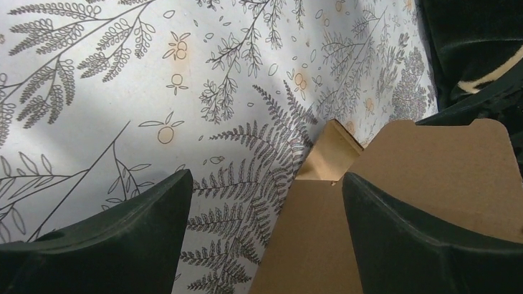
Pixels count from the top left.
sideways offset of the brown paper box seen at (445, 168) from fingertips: right: 3.1 in
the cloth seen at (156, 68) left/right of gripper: left
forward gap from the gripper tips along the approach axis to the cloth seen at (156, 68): 1.4 in
